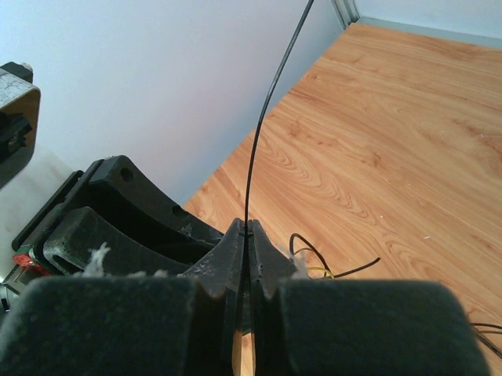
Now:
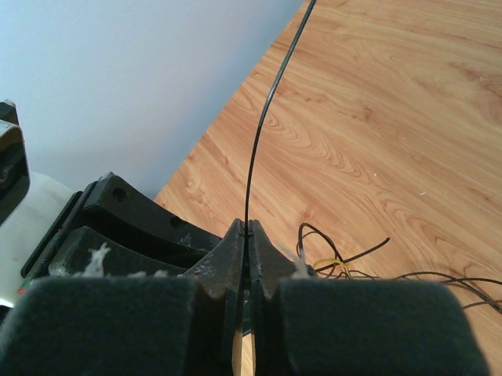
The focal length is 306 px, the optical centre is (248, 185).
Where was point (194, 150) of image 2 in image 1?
[207, 182]
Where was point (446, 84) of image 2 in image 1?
[450, 138]
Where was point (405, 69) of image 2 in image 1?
[412, 122]
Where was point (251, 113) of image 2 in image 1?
[265, 152]
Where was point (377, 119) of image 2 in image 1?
[385, 165]
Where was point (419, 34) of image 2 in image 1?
[425, 92]
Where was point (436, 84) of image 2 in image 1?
[440, 137]
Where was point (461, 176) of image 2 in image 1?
[464, 223]
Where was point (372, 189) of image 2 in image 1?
[379, 231]
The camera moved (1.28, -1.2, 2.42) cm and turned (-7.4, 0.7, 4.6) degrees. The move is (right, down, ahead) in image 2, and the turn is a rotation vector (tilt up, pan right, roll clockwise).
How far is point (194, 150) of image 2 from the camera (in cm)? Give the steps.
Match in image 1: (207, 182)
Lens distortion: small
Corrected for the turn = (207, 182) rotated by (7.4, -0.7, -4.6) degrees = (201, 146)
Shift in x = 201 - 194 = 7 px, too small to triangulate
Depth by eye: about 67.0 cm
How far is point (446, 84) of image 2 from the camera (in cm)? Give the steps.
Match in image 1: (450, 138)
Lens distortion: small
Corrected for the turn = (450, 138) rotated by (7.4, -0.7, -4.6) degrees = (445, 81)
Shift in y = 81 - 84 = -3 px, too small to triangulate
Depth by eye: about 40.0 cm
